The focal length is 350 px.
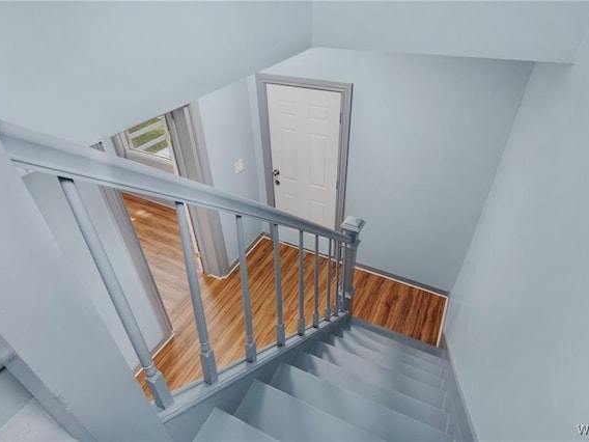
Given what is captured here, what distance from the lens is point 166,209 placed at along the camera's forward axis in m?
4.21

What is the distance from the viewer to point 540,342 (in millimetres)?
1187

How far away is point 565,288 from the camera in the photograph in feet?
3.58

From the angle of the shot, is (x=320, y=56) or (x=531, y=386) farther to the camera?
(x=320, y=56)

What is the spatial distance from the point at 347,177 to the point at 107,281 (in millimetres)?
2544

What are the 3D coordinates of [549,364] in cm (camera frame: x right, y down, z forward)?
(83, 47, 111)

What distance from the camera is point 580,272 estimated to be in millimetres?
1027

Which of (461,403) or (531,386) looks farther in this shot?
(461,403)

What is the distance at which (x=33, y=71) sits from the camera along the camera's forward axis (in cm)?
69

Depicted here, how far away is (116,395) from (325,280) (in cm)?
278

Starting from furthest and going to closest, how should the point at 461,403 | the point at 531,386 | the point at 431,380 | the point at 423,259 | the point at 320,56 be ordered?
the point at 423,259 > the point at 320,56 > the point at 431,380 > the point at 461,403 > the point at 531,386

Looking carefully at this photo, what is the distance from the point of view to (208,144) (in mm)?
2686

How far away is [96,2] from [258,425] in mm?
1344

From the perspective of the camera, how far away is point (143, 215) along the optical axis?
13.4 feet

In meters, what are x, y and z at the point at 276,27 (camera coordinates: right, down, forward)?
(-0.07, -0.73, 1.33)

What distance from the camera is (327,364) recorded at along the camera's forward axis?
5.89 ft

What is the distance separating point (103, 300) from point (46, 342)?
1585 millimetres

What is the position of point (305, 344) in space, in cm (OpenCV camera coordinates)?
(6, 68, 192)

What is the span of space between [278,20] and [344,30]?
1.09 feet

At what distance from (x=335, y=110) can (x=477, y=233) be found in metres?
1.45

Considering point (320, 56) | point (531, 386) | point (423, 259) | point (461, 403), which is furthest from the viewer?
point (423, 259)

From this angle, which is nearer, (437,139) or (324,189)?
(437,139)

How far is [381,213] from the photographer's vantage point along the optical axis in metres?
3.07
